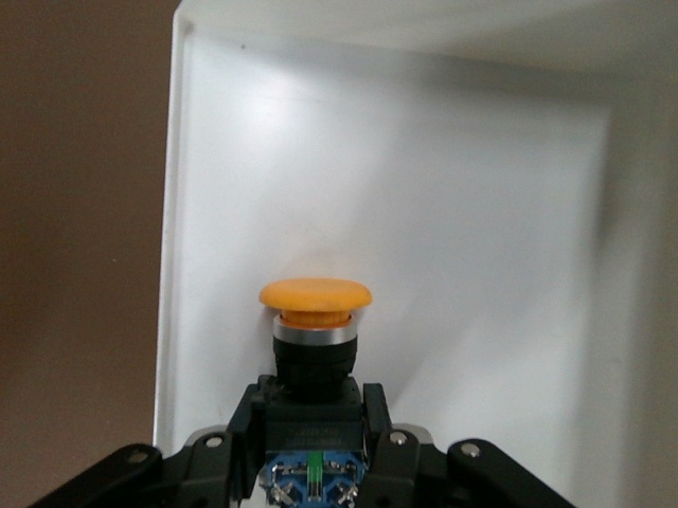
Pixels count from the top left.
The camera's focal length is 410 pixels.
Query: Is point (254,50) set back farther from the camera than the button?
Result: yes
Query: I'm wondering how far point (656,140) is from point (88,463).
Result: approx. 47.1 centimeters
